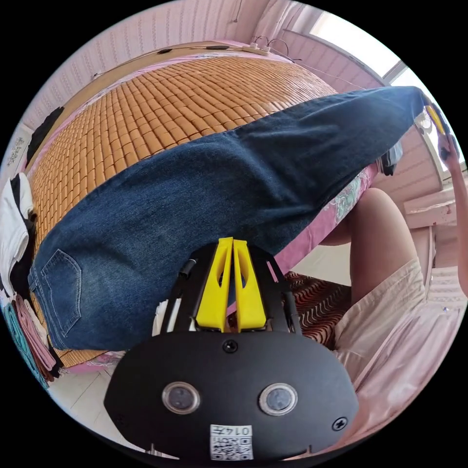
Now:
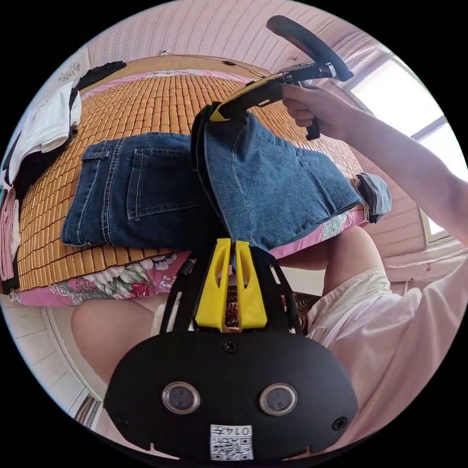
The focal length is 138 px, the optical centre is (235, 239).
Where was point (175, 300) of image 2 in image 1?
on the gripper
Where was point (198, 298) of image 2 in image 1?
on the gripper
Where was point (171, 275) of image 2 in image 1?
hidden
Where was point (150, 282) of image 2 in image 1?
hidden
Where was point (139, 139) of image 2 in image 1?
[74, 208]
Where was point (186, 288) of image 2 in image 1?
on the gripper
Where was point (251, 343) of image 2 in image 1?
on the gripper
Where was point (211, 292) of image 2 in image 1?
moved
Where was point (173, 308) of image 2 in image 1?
on the gripper
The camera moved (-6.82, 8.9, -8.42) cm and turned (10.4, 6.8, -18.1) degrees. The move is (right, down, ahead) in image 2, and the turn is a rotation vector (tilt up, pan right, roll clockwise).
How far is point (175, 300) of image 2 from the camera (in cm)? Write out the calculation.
Match in image 1: it moves with the camera, so can't triangulate
Depth ~ 7.0 cm
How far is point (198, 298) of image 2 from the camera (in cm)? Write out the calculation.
Match in image 1: it moves with the camera, so can't triangulate
Depth ~ 7.0 cm
